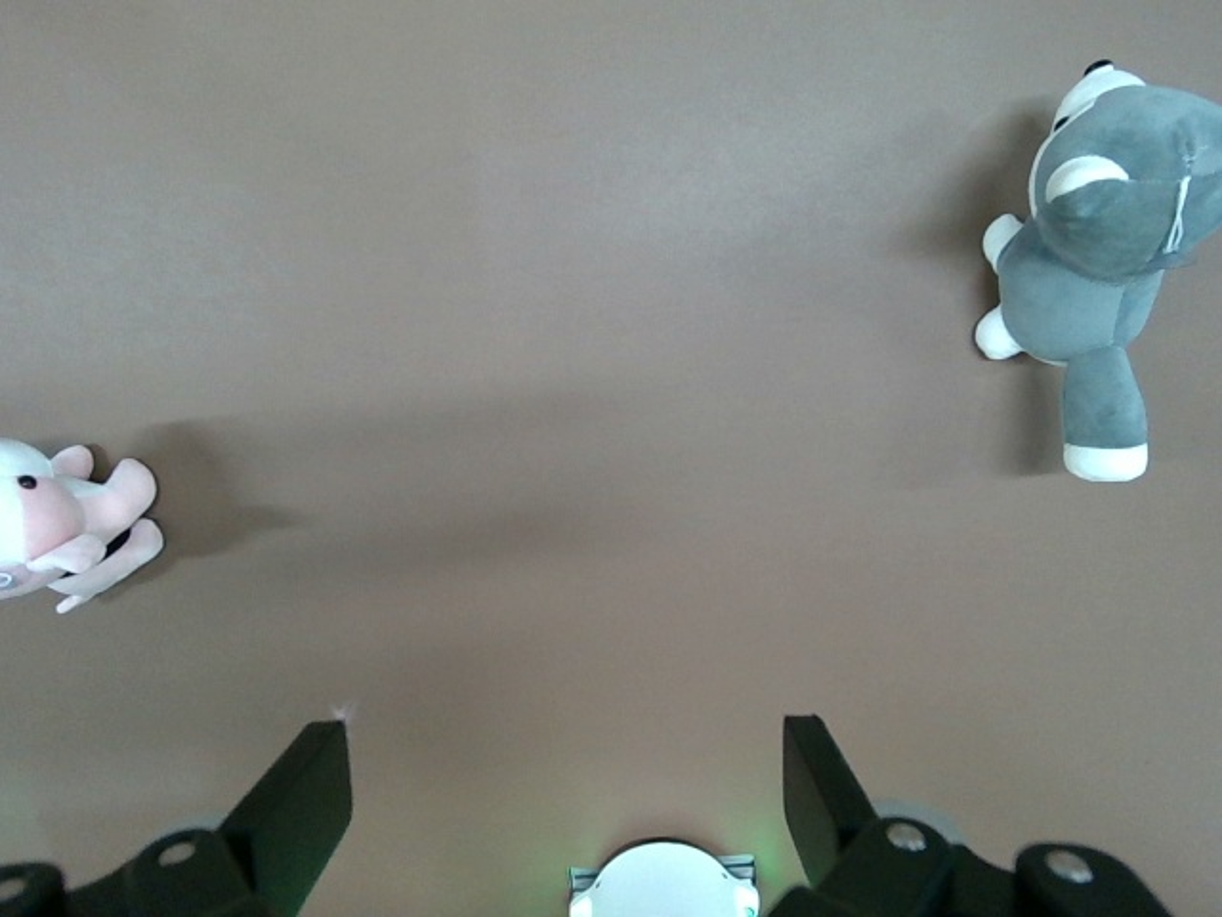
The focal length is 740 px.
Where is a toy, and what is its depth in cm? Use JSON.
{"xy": [1127, 172], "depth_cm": 43.2}
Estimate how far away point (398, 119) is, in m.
0.568
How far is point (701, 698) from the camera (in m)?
0.682
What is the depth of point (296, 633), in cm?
67.2
